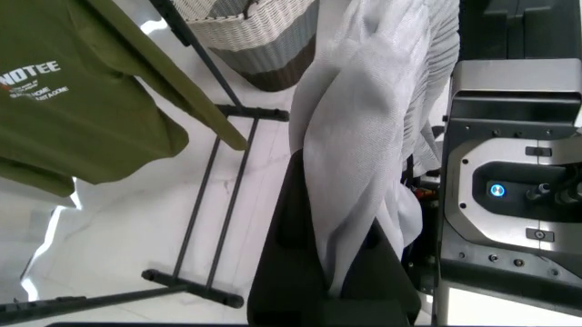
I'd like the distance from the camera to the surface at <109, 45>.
Depth: 17.2 inches.
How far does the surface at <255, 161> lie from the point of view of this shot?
That's 46.7 inches.
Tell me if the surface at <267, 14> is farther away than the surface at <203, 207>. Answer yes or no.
no
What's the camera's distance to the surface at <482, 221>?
14.3 inches, roughly.
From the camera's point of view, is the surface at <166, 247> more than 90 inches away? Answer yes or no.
no
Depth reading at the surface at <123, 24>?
17.0 inches from the camera.
